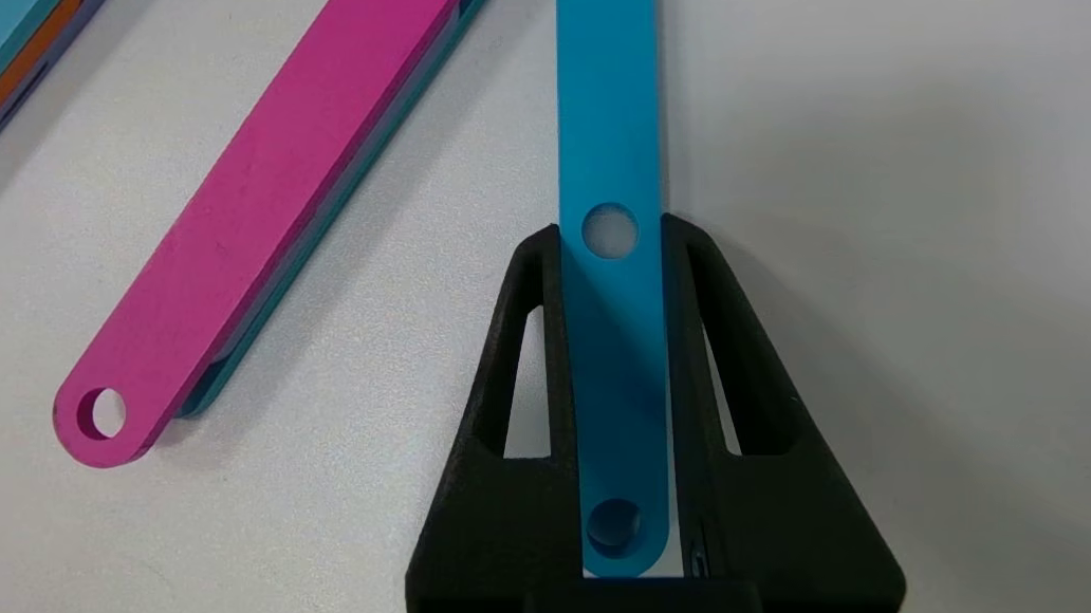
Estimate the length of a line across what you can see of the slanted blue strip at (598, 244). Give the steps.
Actual size ≈ 1.7 cm
Endpoints: (561, 246), (659, 243)
Apparent size = √((659 − 561)² + (246 − 243)²) = 98 px
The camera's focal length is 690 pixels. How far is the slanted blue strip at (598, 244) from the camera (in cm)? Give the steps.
Distance from the camera = focal length × actual size / apparent size = 690 × 1.7 / 98 = 12.0 cm
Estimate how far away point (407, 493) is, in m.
0.127
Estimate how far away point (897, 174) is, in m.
0.125
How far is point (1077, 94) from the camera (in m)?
0.123
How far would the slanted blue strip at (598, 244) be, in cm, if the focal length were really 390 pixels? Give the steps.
Distance from the camera = focal length × actual size / apparent size = 390 × 1.7 / 98 = 6.8 cm
